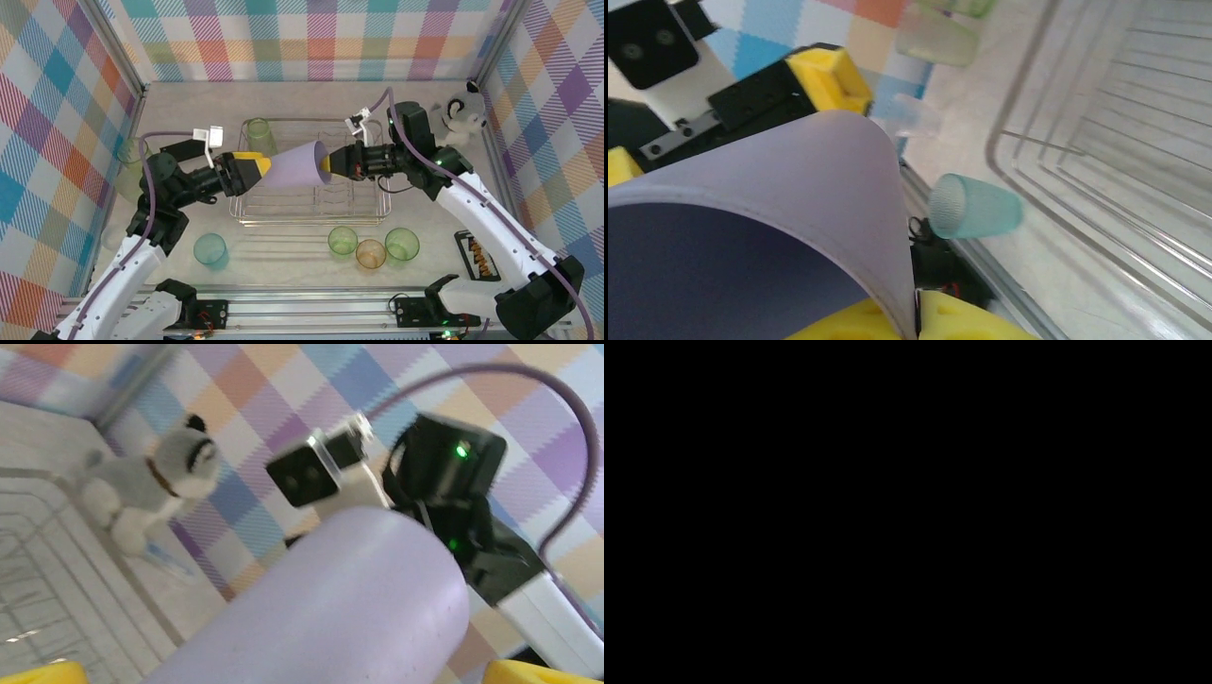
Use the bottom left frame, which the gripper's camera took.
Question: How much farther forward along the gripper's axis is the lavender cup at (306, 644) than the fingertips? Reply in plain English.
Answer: Moving straight along its axis, the tool tip reaches the level of the lavender cup at (306, 644) after 0.9 in.

